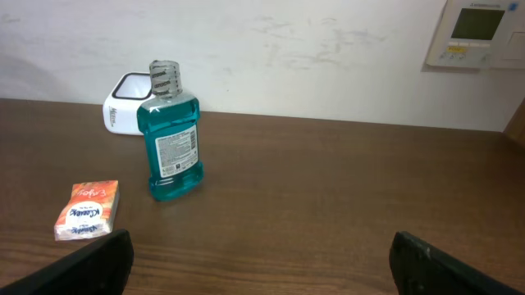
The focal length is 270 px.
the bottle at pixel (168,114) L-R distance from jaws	11 centimetres to the left
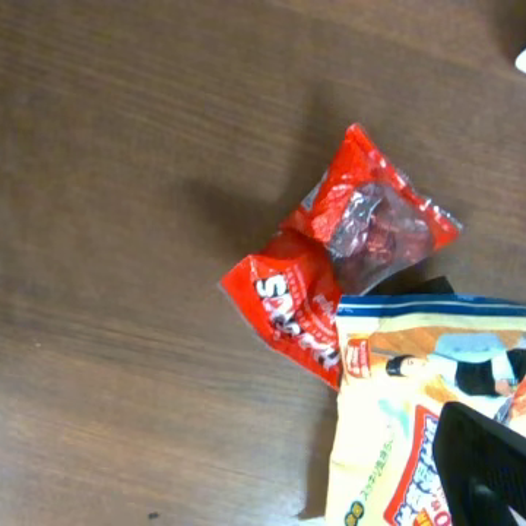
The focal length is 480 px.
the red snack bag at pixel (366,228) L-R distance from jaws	10 centimetres to the right
